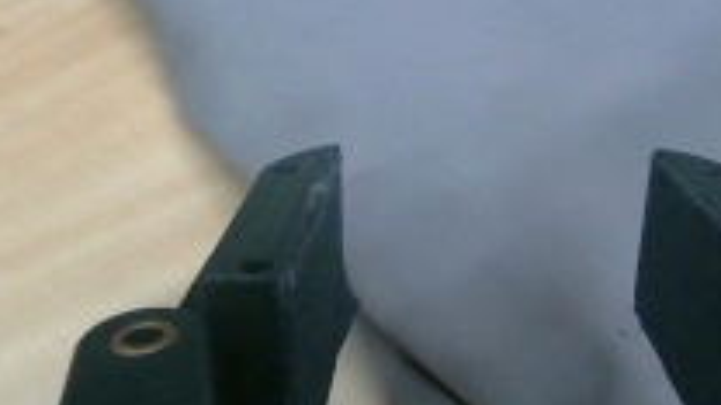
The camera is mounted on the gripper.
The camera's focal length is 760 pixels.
I want to know how far the grey garment near (594, 67) is from the camera.
Answer:
About 15.7 centimetres.
between pixel (511, 50) and pixel (50, 392) which is further from camera
Answer:
Pixel (511, 50).
the camera and pixel (525, 98) more than 29 centimetres apart? Reply YES or NO.
Answer:
NO.
I need to know which of pixel (636, 330) and pixel (653, 289) is farther from the camera.
Answer:
Pixel (636, 330).
